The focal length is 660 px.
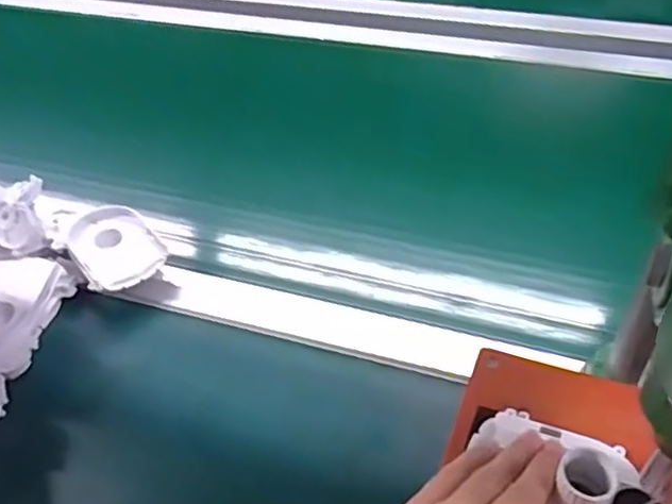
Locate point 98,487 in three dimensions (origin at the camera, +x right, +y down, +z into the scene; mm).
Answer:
(-153, 152, 425)

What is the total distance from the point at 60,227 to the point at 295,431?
0.853 ft

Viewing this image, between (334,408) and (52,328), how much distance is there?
228 mm

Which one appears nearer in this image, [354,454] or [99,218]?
[354,454]

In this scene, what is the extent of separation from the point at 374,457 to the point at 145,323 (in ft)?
0.663

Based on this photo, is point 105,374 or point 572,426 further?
point 105,374

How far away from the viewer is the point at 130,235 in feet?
1.784

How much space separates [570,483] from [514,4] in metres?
1.350

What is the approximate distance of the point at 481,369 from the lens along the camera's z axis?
38.7cm

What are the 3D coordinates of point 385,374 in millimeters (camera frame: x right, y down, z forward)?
(39, 97, 525)

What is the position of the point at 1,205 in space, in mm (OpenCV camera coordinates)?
(-266, -37, 528)

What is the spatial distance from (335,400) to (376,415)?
0.033 meters

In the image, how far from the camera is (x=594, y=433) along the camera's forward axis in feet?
1.168

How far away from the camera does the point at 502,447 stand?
0.337m

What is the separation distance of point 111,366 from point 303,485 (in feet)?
0.530

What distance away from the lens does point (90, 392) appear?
46.4cm

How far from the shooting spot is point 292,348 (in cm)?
52.9

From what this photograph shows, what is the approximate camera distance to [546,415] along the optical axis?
14.32 inches

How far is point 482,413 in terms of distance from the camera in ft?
1.203

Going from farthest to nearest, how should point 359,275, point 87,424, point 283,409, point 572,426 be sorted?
point 359,275
point 283,409
point 87,424
point 572,426

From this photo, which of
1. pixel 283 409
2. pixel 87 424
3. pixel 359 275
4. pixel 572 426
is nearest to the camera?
pixel 572 426

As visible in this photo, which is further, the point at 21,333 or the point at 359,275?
the point at 359,275

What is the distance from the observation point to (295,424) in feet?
1.592
